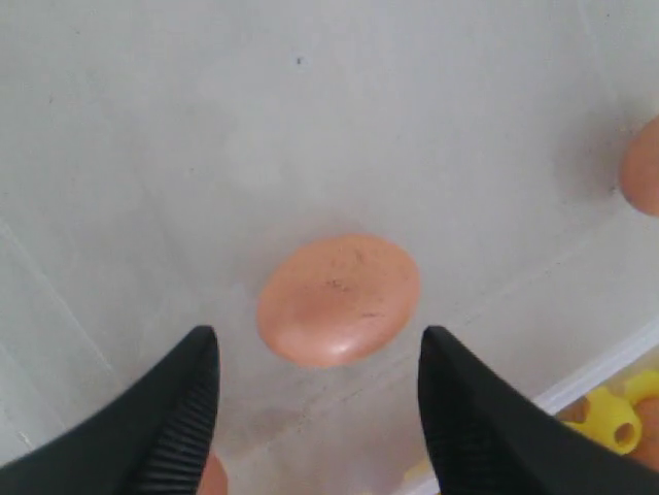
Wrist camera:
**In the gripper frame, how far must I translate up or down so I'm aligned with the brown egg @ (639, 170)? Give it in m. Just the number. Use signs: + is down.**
-0.025

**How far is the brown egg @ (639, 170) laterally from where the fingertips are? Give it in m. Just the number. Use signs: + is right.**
0.116

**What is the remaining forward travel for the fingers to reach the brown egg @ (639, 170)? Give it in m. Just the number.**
0.081

